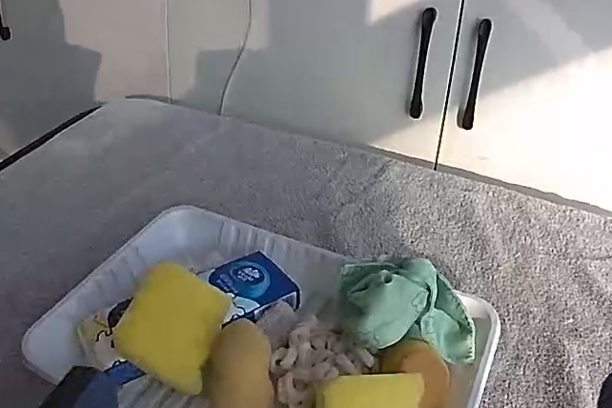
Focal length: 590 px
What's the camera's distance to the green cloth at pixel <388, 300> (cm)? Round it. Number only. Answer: 34
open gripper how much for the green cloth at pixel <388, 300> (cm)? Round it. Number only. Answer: 5
